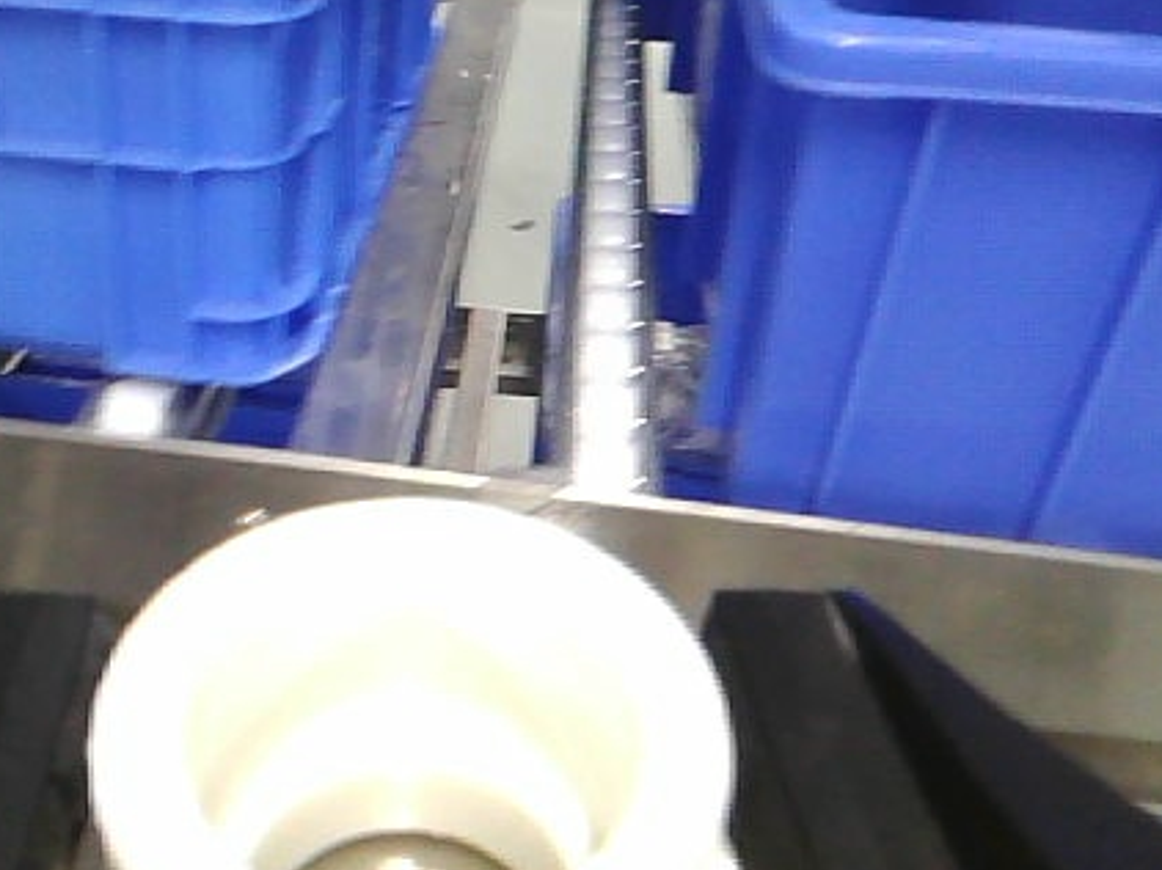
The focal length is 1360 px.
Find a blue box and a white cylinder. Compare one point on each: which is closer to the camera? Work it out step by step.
Blue box: at (45, 61), depth ≈ 41.6 cm
White cylinder: at (392, 719), depth ≈ 10.8 cm
Depths: 10.8 < 41.6
Closer to the camera: white cylinder
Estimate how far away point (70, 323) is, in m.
0.464
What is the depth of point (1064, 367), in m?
0.377
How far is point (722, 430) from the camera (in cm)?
43.1
